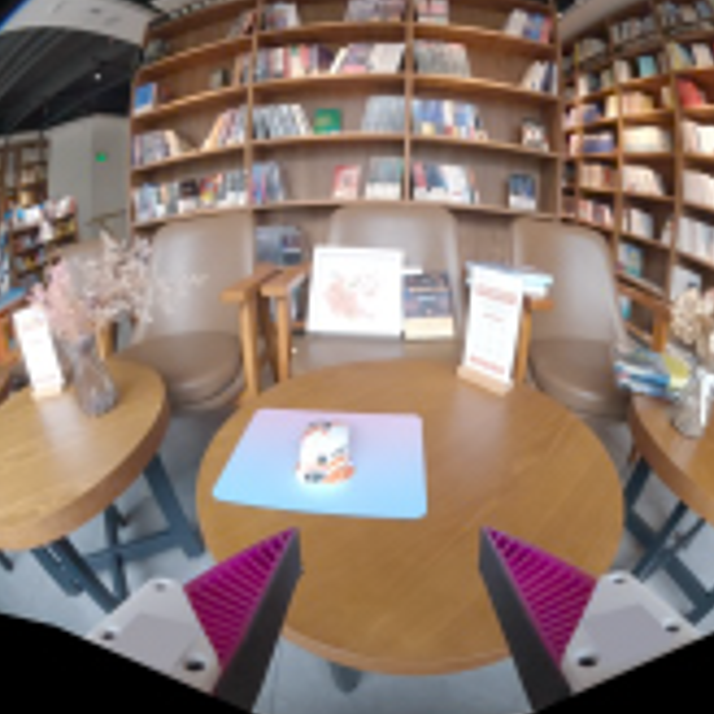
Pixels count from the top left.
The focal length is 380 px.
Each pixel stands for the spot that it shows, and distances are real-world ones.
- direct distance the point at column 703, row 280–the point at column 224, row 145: 3.15 meters.
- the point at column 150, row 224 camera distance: 2.20 meters.
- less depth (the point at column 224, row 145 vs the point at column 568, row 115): The point at column 224, row 145.
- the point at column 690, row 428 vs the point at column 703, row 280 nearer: The point at column 690, row 428.
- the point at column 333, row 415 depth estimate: 0.60 meters.
